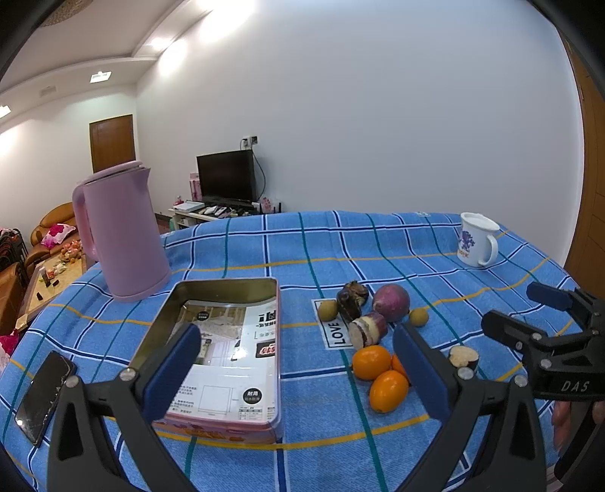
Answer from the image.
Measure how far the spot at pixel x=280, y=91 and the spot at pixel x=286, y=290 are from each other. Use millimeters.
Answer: About 1713 millimeters.
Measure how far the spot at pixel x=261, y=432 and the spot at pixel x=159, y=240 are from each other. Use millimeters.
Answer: About 369 millimeters.
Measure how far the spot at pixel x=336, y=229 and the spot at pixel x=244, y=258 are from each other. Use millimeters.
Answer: About 199 millimeters.
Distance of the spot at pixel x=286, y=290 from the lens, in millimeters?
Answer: About 356 millimeters.
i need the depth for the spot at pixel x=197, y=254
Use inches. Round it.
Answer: About 18 inches.
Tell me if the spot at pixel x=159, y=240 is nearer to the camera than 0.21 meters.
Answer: No.
